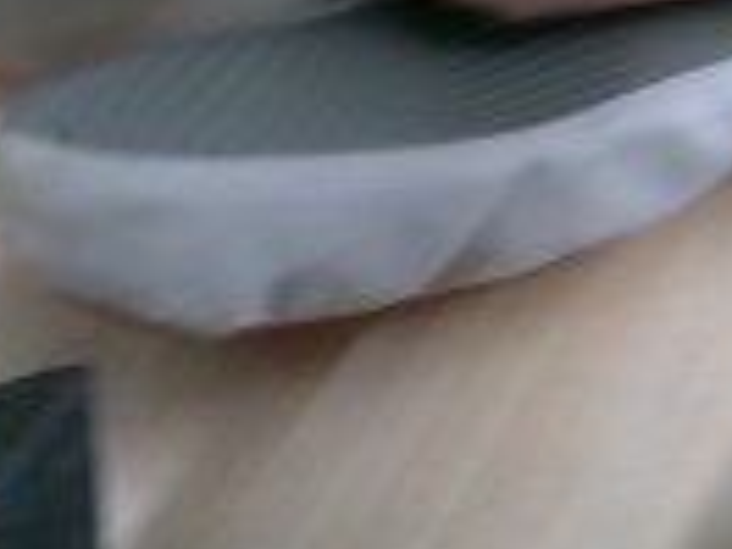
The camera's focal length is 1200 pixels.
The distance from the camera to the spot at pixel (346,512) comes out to 112 mm.
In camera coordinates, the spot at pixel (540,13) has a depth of 116 mm.
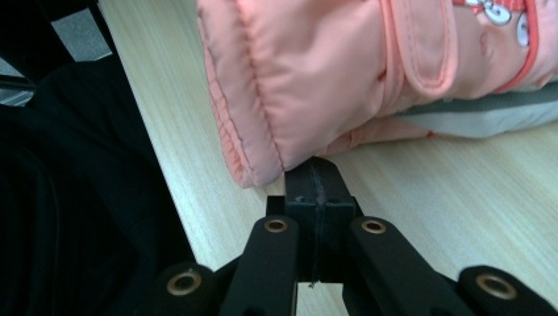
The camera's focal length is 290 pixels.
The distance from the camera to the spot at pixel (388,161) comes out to 151 mm.
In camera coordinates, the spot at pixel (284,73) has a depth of 84 mm.
